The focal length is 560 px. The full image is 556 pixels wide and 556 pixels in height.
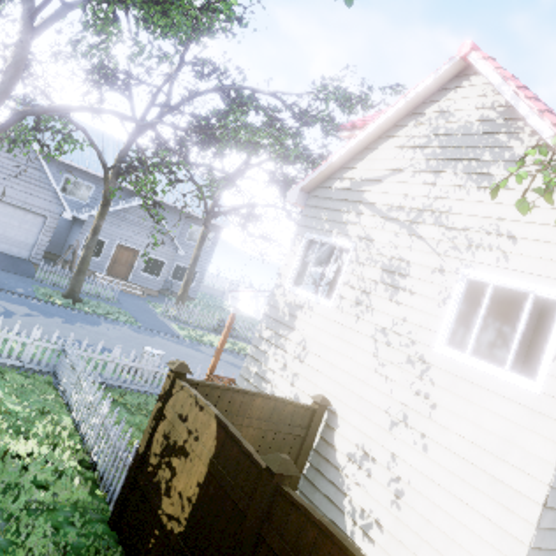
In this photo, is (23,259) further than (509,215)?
Yes

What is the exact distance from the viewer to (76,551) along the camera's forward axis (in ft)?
26.6

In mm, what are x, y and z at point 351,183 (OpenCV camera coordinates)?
(1666, -2097, 12163)

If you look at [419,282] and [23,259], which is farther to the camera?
[23,259]

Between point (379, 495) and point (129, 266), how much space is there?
104 feet

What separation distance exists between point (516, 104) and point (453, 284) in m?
3.06

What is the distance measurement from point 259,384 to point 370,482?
418 centimetres

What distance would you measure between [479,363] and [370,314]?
2.70m

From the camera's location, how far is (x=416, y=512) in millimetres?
8162

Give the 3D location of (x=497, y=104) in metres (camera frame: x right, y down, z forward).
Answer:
(3.82, -3.01, 9.15)

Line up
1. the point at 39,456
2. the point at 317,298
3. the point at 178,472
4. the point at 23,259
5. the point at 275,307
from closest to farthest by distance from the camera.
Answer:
the point at 178,472
the point at 39,456
the point at 317,298
the point at 275,307
the point at 23,259

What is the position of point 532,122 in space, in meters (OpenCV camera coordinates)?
(3.92, -2.40, 8.06)

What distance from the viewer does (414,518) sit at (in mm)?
8155

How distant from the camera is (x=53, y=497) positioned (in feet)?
30.7

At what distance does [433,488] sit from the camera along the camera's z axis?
8.02 m

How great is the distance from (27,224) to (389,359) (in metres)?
25.8

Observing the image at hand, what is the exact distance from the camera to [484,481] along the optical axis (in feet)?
24.1

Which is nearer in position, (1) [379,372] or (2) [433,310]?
(2) [433,310]

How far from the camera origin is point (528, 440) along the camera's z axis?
6980 millimetres

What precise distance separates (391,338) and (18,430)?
703cm

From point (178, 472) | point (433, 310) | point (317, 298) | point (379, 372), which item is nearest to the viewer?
point (178, 472)

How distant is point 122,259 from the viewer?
1494 inches

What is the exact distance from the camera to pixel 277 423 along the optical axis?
995 centimetres
